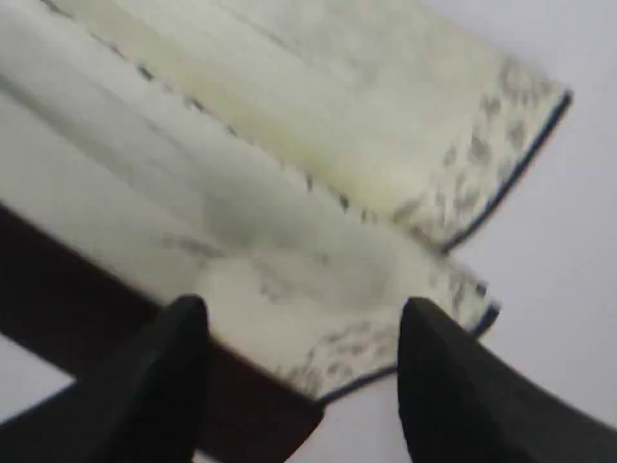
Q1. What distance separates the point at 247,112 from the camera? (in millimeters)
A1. I'd say 141 millimeters.

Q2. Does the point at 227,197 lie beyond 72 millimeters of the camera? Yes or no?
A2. Yes

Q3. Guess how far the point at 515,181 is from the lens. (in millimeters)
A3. About 180 millimeters from the camera.

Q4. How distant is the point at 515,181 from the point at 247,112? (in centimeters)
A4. About 8.8 centimeters apart.

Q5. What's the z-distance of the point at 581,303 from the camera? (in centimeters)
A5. That's 21.2 centimeters.

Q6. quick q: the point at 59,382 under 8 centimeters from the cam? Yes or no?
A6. No

